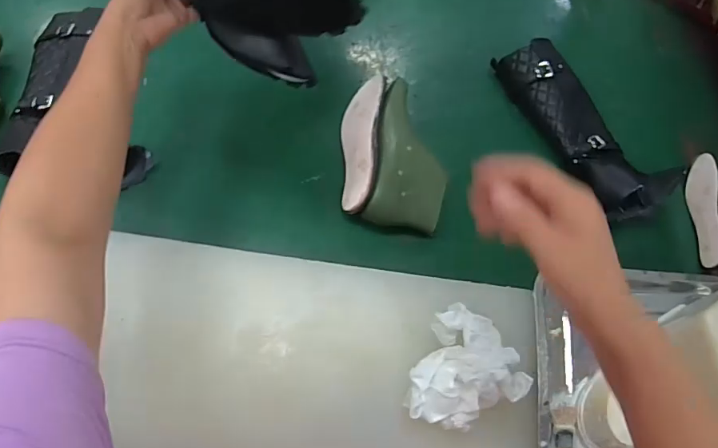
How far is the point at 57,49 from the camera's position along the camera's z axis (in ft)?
1.977

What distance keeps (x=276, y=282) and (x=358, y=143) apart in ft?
0.699

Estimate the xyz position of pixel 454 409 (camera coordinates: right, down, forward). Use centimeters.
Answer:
(9.8, 18.0, 45.6)

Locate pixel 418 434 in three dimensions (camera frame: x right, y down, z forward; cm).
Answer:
(6.6, 21.6, 47.5)

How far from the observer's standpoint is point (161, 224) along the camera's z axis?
0.579m

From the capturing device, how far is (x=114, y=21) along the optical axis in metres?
0.367

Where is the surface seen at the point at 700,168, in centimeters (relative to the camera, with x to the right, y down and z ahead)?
(61.9, -10.0, 72.5)

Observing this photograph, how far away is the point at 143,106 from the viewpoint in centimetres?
65.1

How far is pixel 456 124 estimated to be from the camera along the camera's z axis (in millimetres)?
685

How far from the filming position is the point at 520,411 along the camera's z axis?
1.596 feet

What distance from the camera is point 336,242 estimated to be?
23.35 inches

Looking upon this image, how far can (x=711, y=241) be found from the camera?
26.42 inches

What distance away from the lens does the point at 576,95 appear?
71.1 centimetres

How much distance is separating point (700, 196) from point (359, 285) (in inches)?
25.25
